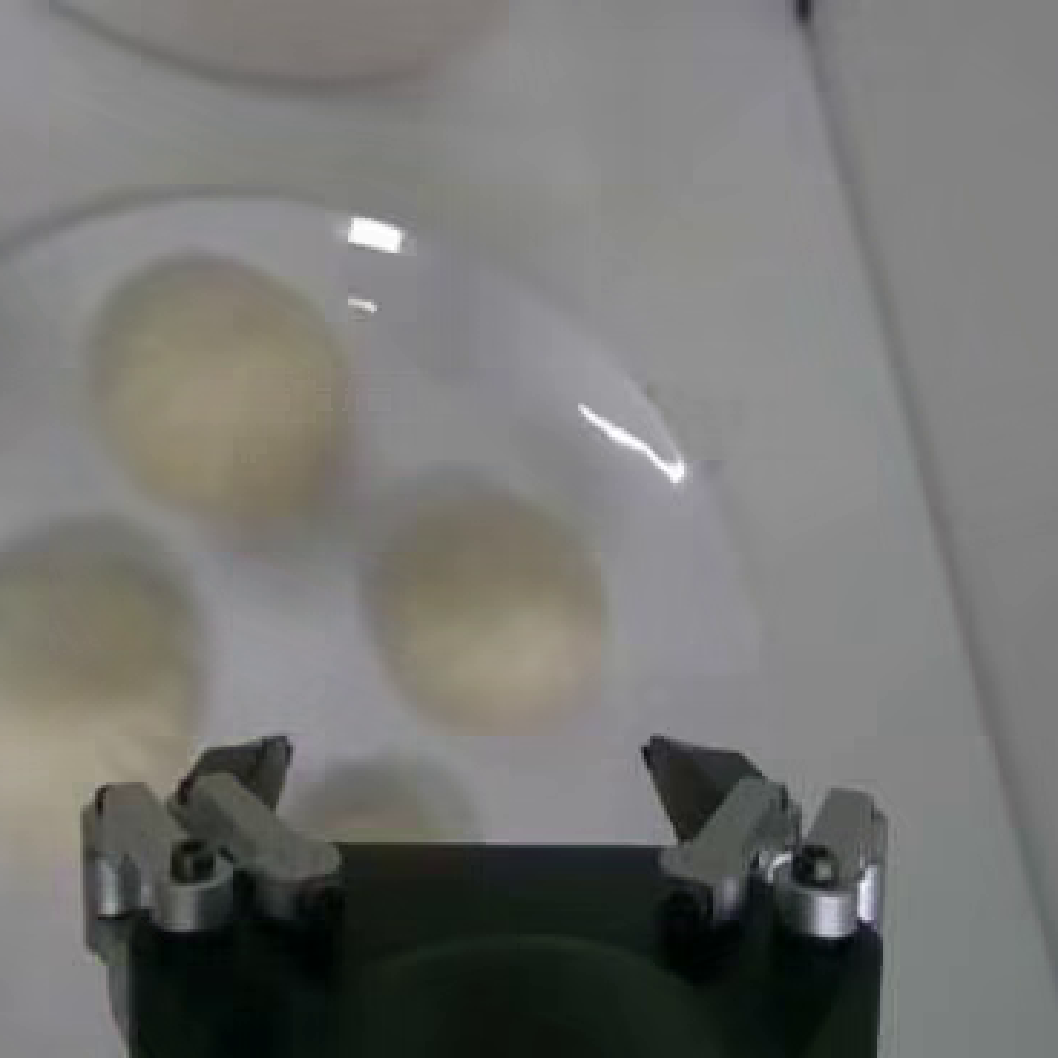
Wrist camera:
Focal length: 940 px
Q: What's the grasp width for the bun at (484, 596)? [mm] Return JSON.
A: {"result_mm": 84}
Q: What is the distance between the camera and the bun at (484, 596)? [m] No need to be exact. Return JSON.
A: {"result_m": 0.32}
